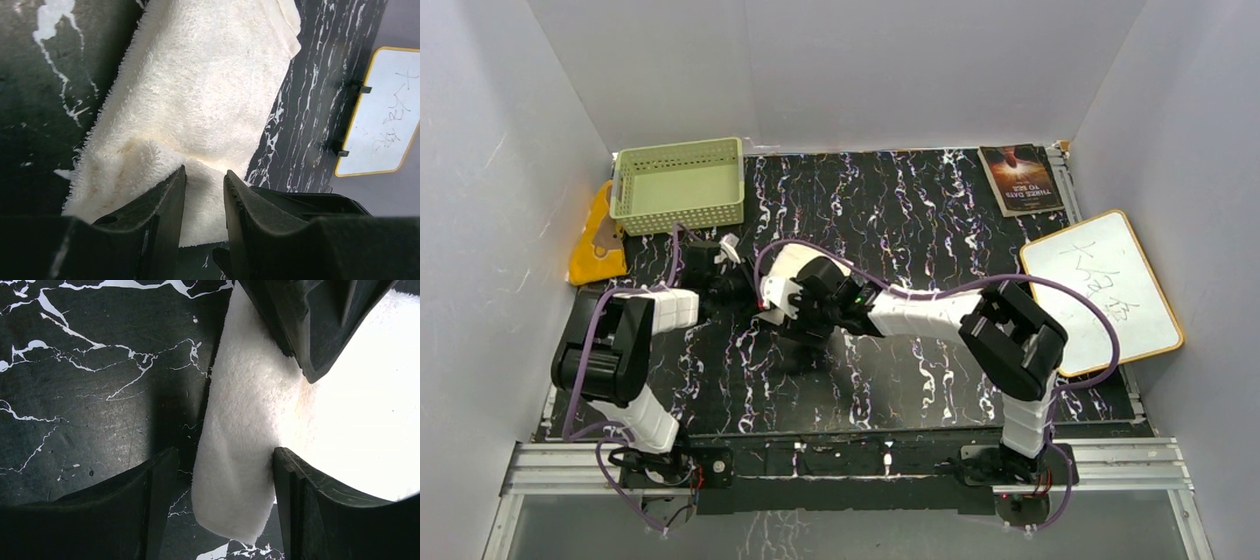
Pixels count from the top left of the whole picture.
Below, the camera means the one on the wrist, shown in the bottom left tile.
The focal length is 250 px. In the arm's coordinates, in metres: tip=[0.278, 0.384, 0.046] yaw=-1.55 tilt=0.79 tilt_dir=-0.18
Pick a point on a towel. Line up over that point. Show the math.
Towel: at (242, 414)
Going straight down, the gripper lands at: (224, 451)
Offset right in the image ≈ 0.010 m
Offset up in the image ≈ 0.022 m
Image right, in the arm's axes = (cos(yaw), sin(yaw)) = (cos(-1.55), sin(-1.55)) = (0.021, -1.000)
Image up, in the arm's axes = (-sin(yaw), cos(yaw)) = (1.000, 0.021)
Move = offset right × image right + offset up × image up = 0.010 × (0.021, -1.000) + 0.022 × (1.000, 0.021) = (0.022, -0.010) m
Goal = tip + move = (0.278, 0.384) + (0.022, -0.010) = (0.300, 0.374) m
Distance to move = √(0.022² + (-0.010)²) = 0.024 m
Lined up before the move (within 0.02 m)? 0.024 ≥ 0.02, so no
